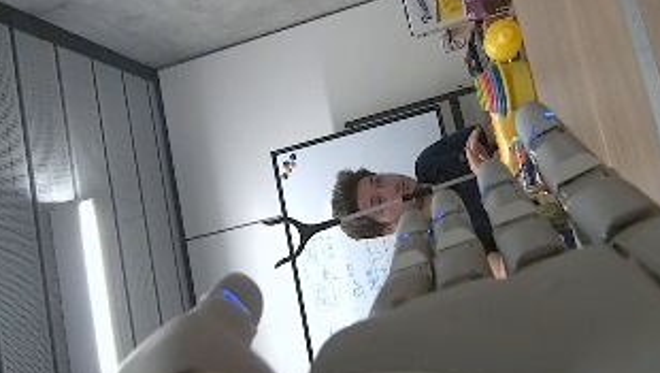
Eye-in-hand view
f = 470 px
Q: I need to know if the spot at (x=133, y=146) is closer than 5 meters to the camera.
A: yes
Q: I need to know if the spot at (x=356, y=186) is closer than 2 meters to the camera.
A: yes
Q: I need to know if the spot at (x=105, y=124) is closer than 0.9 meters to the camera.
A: no
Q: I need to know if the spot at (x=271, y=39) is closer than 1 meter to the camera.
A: no
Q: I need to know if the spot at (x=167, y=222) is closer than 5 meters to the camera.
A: yes
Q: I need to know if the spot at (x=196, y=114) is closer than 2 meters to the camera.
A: no
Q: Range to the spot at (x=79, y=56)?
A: about 2.1 meters
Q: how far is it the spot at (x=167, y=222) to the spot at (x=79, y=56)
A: about 0.8 meters
